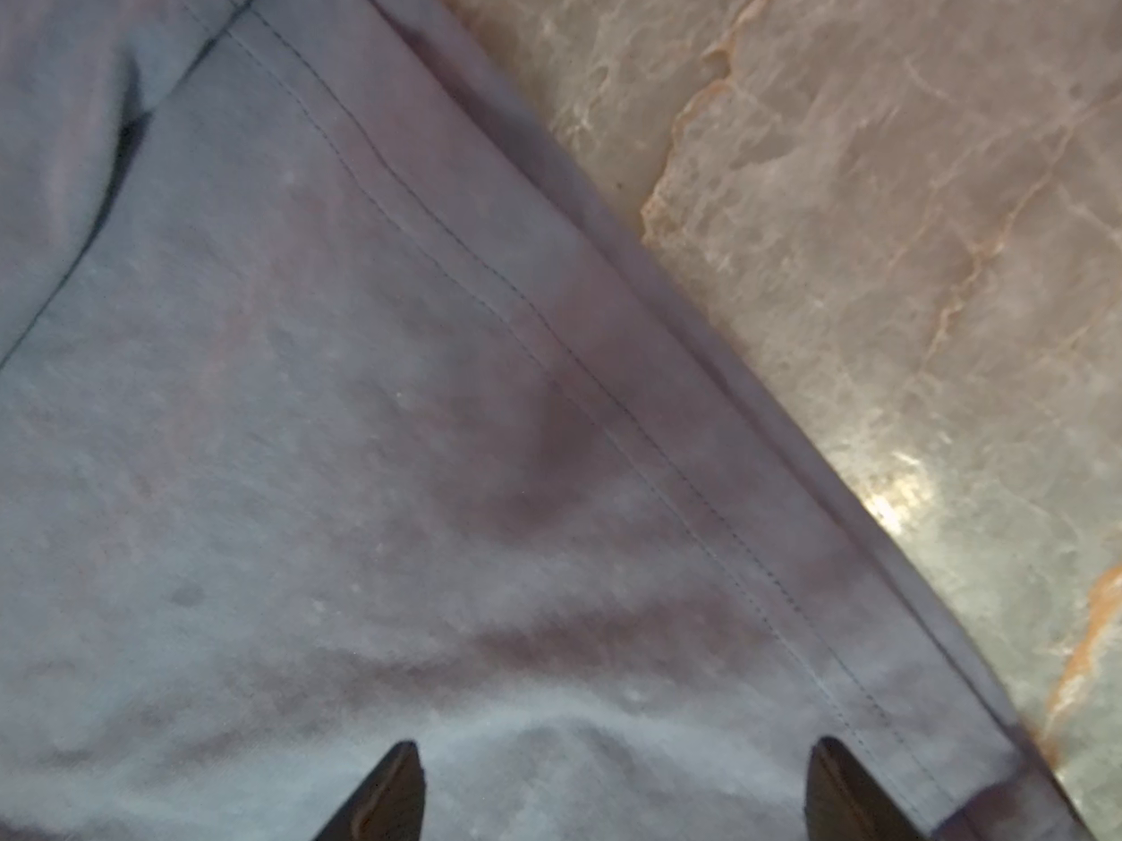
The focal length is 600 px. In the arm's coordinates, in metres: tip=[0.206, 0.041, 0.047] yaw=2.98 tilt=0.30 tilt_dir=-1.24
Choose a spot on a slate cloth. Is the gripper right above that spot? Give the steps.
Slate cloth: at (270, 452)
Spot straight below the gripper: (626, 643)
Gap right in the picture ≈ -0.075 m
Gap up in the picture ≈ 0.039 m
Picture right, in the arm's axes = (cos(yaw), sin(yaw)) = (cos(2.98), sin(2.98)) = (-0.987, 0.161)
Picture up, in the arm's axes = (-sin(yaw), cos(yaw)) = (-0.161, -0.987)
Move = gap right × picture right + gap up × picture up = -0.075 × (-0.987, 0.161) + 0.039 × (-0.161, -0.987) = (0.068, -0.051) m
New position = tip + move = (0.206, 0.041) + (0.068, -0.051) = (0.274, -0.010) m
Distance to move = √(0.068² + (-0.051)²) = 0.085 m
Lined up (within 0.02 m)? 0.085 ≥ 0.02, so no
